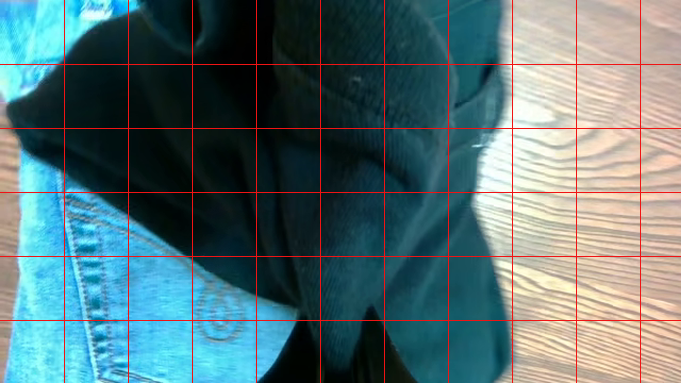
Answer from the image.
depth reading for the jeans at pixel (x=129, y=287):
16.7cm
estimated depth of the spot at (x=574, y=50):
26.2cm
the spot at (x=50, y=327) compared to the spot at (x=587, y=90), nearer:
the spot at (x=50, y=327)
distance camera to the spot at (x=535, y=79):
26.1cm
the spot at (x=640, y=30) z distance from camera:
26.7cm
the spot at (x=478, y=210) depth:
26.6cm
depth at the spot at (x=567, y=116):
26.7cm
